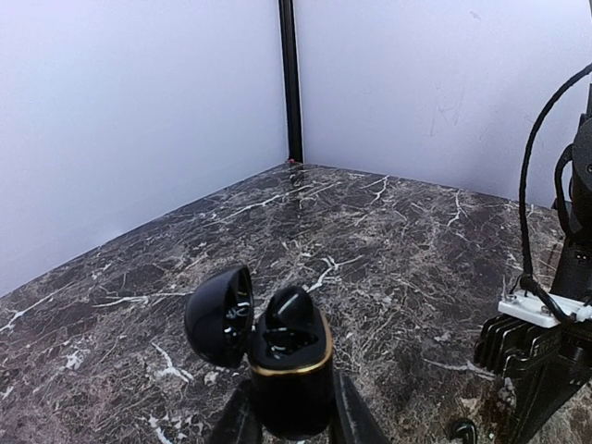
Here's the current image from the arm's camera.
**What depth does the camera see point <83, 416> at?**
8.0 inches.

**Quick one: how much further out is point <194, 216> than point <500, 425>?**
15.9 inches.

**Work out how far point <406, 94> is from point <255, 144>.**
15.9 inches.

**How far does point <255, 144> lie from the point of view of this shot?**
32.1 inches.

